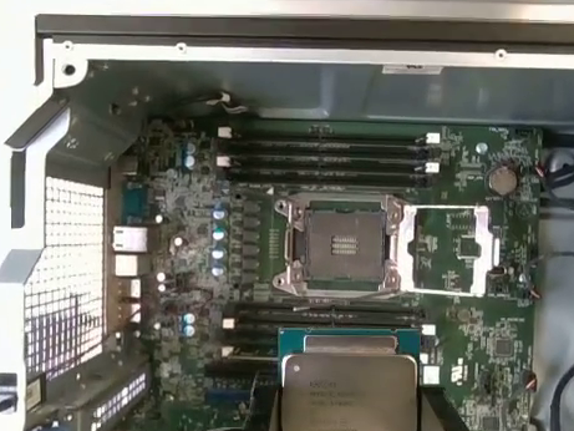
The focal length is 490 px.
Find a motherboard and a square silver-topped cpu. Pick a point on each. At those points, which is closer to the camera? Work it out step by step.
Motherboard: at (283, 223), depth ≈ 36.5 cm
Square silver-topped cpu: at (350, 404), depth ≈ 15.7 cm
Compare the depths: 15.7 < 36.5
Closer to the camera: square silver-topped cpu
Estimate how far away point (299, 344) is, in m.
0.168
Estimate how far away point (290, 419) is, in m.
0.158
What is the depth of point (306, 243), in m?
0.363
